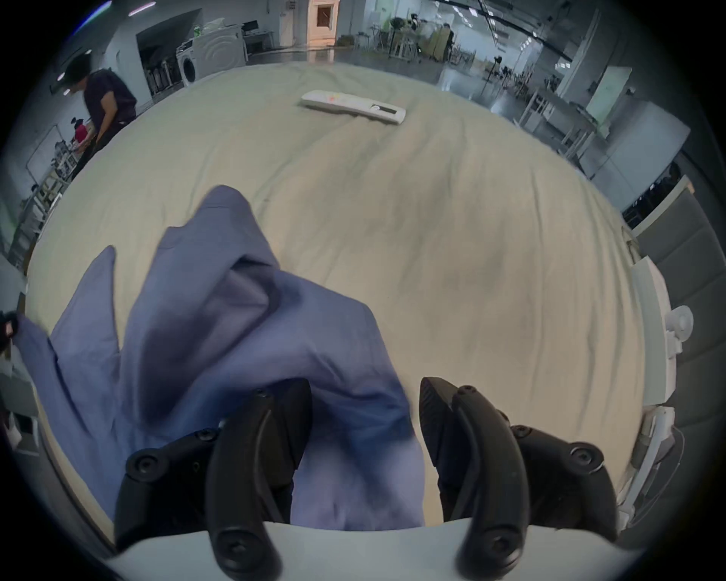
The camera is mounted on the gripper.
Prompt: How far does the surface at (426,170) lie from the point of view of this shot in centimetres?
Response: 19.0 centimeters

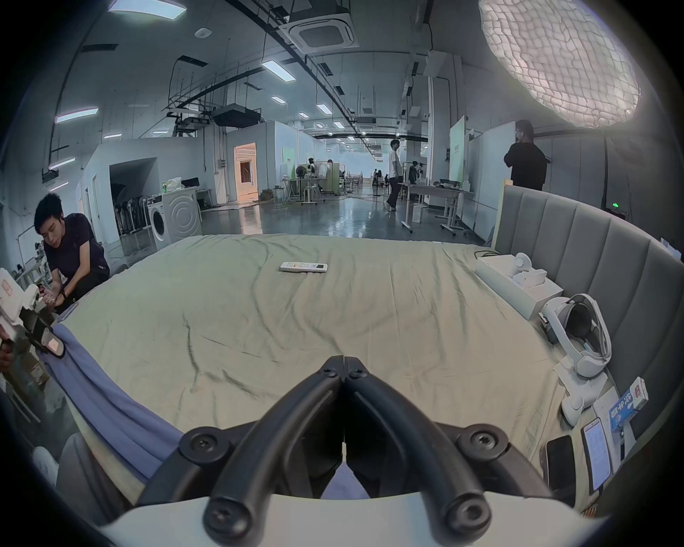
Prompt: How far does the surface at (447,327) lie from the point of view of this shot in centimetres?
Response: 40.9 centimeters

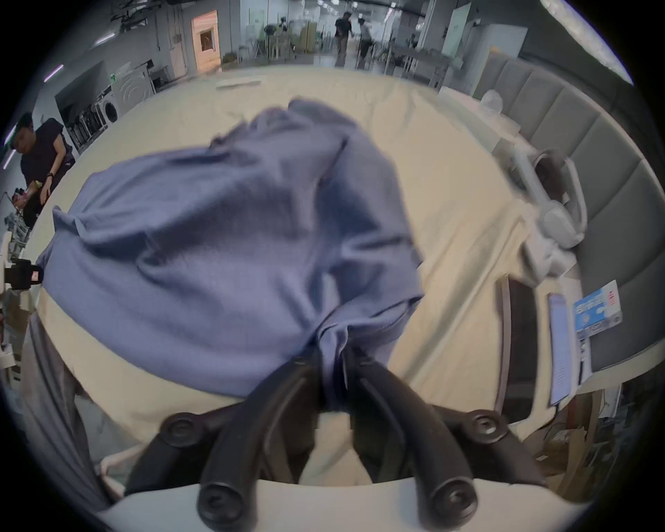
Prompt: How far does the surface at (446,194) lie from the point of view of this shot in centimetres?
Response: 21.3 centimeters

